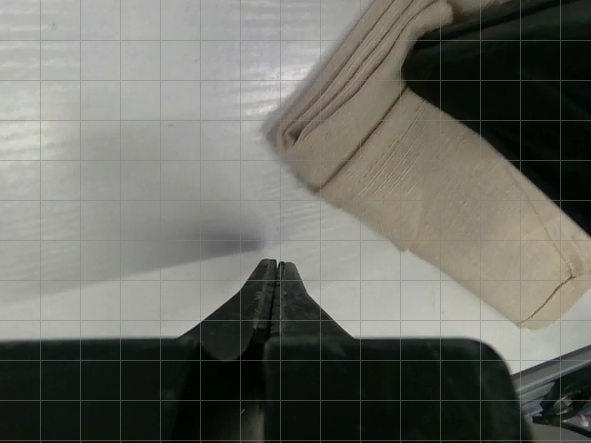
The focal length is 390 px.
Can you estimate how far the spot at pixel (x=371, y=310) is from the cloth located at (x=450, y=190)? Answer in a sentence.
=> The 3D distance between the cloth located at (x=450, y=190) and the spot at pixel (x=371, y=310) comes to 7.9 centimeters.
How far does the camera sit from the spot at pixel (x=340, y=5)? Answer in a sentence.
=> In this image, the depth of the spot at pixel (x=340, y=5) is roughly 11.7 centimeters.
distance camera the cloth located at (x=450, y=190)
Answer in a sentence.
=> The scene depth at the cloth located at (x=450, y=190) is 17.3 centimeters.
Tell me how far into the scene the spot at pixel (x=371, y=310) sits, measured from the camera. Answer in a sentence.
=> Along the camera's viewing axis, the spot at pixel (x=371, y=310) is 21.2 centimeters out.
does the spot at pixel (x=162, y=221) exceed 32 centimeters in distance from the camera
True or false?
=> False
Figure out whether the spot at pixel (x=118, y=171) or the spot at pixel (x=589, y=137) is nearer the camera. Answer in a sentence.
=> Weighing the spot at pixel (x=589, y=137) against the spot at pixel (x=118, y=171) for camera distance, the nearer is the spot at pixel (x=589, y=137).
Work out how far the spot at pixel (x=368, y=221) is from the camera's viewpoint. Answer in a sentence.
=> The spot at pixel (x=368, y=221) lies at roughly 17.0 centimeters from the camera.
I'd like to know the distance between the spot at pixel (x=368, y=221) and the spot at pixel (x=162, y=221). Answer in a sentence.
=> The distance of the spot at pixel (x=368, y=221) from the spot at pixel (x=162, y=221) is about 8.5 centimeters.
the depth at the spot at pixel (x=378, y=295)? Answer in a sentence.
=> Measured from the camera, the spot at pixel (x=378, y=295) is 20.7 centimeters away.
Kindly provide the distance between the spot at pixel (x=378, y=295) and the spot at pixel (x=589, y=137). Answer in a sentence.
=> Between the spot at pixel (x=378, y=295) and the spot at pixel (x=589, y=137), the distance is 13.0 centimeters.
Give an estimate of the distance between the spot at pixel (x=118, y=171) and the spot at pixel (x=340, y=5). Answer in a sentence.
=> The 3D distance between the spot at pixel (x=118, y=171) and the spot at pixel (x=340, y=5) comes to 8.5 centimeters.
